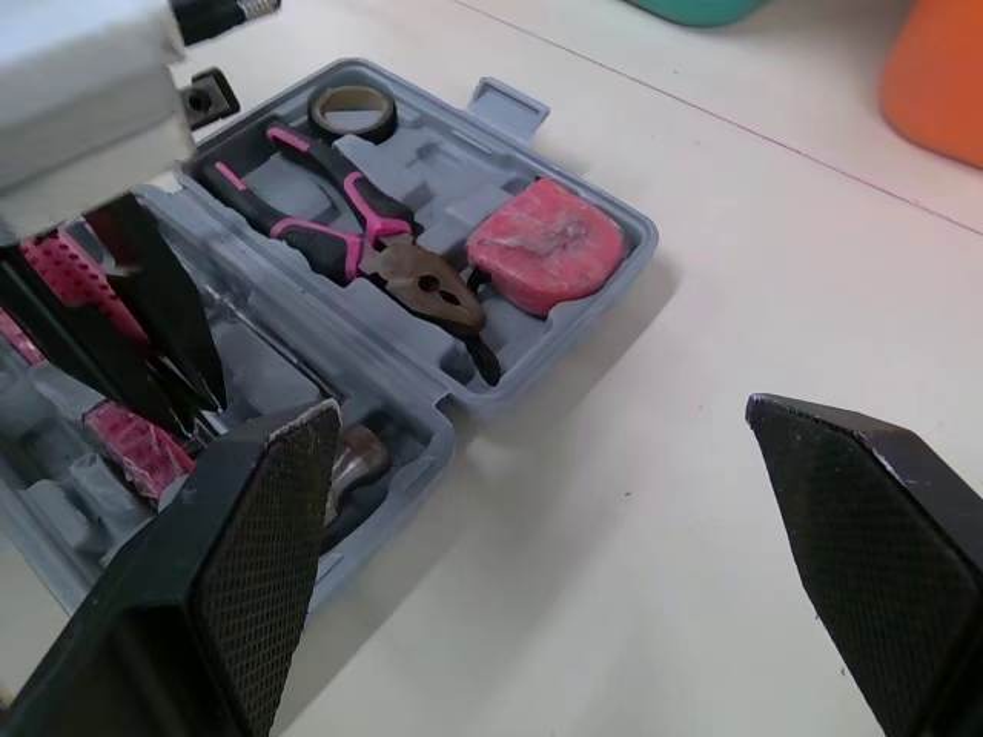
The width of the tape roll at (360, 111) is 1.7 inches.
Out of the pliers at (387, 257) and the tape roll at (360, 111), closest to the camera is the pliers.
